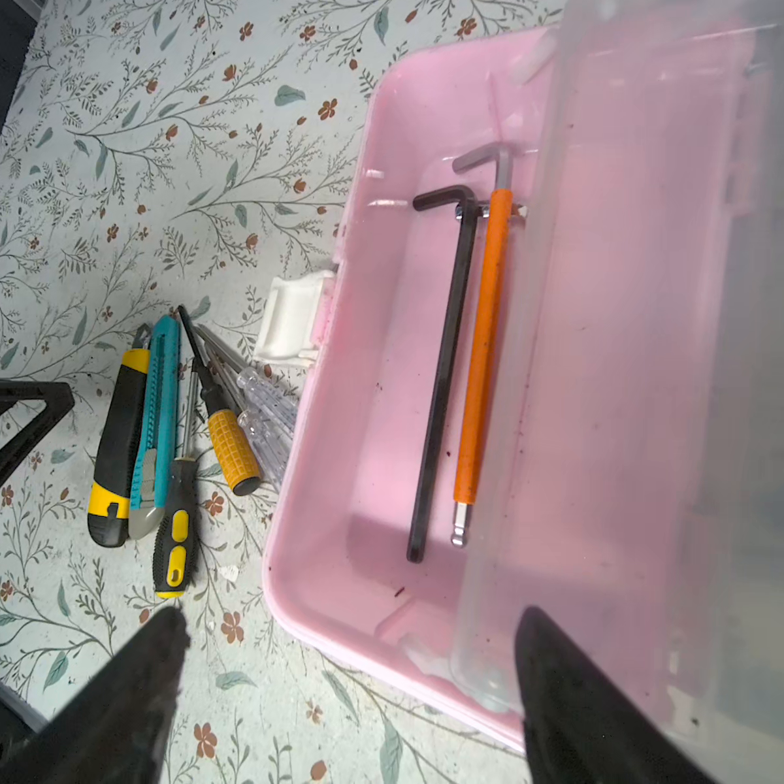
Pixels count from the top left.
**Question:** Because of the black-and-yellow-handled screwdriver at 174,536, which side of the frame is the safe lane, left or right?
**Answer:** right

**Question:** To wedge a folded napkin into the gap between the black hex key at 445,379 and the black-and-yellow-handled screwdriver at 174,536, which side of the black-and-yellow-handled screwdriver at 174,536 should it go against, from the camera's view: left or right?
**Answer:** right

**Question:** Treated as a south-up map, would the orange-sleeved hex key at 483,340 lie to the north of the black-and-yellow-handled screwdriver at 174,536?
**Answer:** no

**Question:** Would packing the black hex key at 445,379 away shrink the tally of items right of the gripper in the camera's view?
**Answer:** yes

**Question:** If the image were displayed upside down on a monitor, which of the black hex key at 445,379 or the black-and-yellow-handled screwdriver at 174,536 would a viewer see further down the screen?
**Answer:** the black hex key

